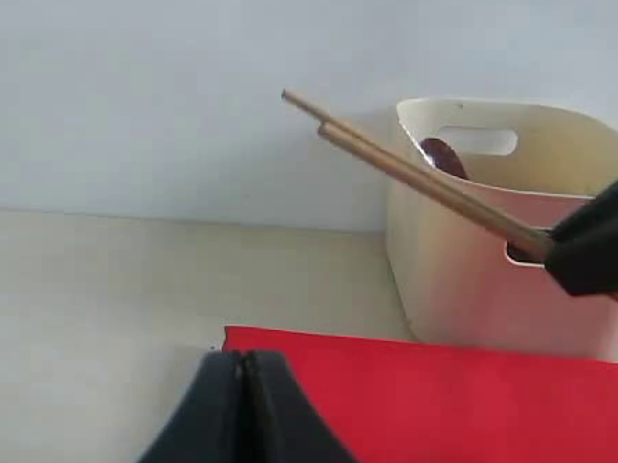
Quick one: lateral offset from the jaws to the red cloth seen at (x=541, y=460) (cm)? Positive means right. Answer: +17.0
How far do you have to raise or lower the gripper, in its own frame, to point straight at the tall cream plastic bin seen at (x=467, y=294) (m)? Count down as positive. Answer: +0.139
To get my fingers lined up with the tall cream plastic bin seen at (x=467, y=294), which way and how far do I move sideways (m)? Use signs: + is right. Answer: +0.154
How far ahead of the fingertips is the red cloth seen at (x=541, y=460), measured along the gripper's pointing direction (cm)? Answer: 21.7
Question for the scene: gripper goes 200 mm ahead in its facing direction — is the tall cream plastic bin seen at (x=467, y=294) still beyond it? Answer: Yes.
